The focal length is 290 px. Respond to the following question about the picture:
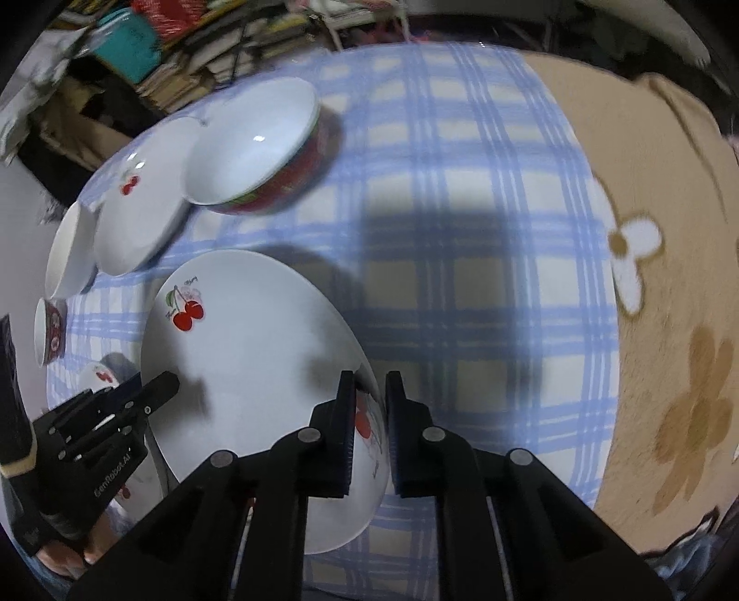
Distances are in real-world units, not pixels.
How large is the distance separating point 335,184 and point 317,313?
0.321 feet

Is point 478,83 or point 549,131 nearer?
point 549,131

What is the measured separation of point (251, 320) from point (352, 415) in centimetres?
9.2

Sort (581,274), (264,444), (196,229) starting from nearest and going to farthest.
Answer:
1. (581,274)
2. (264,444)
3. (196,229)

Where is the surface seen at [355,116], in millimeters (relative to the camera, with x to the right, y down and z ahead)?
(-10, -148, 186)

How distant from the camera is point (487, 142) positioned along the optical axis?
157 millimetres

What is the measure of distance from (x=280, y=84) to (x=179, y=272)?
0.15 m

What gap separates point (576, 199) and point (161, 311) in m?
0.29

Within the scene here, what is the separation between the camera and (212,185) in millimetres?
178

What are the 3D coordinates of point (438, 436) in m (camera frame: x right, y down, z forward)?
(0.020, 0.038, 0.075)

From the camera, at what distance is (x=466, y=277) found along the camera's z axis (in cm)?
15.1

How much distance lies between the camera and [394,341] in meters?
0.15

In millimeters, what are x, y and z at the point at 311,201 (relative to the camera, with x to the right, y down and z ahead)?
(-38, -71, 181)

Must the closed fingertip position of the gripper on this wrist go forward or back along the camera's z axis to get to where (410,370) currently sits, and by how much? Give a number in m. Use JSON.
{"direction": "forward", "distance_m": 0.022}

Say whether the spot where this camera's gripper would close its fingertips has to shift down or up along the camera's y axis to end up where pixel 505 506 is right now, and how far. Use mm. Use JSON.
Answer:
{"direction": "down", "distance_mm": 18}

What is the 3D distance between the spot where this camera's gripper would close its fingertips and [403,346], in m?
0.03

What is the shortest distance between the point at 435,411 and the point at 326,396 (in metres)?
0.06

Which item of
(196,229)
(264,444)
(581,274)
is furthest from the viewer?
(196,229)

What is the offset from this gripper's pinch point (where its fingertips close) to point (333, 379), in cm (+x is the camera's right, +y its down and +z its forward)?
(-2.0, 0.2, 1.5)

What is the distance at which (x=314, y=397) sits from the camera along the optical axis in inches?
5.96

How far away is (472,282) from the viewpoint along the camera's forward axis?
0.15m

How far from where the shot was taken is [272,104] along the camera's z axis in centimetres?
16.5

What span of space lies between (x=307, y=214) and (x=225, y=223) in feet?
0.24

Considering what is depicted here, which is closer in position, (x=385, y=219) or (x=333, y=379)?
(x=333, y=379)

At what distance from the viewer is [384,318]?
158 millimetres

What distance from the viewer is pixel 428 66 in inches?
7.23

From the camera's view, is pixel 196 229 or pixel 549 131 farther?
pixel 196 229
